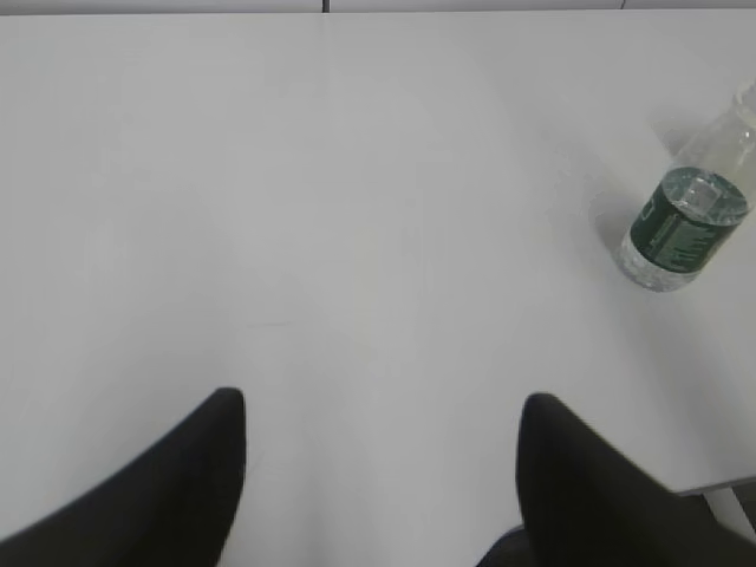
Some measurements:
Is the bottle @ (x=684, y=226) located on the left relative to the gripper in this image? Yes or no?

No

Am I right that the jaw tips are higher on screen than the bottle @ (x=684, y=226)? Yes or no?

No

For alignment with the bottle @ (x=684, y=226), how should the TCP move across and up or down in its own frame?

7.7 inches to the right / 1.5 inches down

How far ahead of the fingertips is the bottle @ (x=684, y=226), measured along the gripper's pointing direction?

10.7 inches

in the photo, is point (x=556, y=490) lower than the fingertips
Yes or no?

Yes

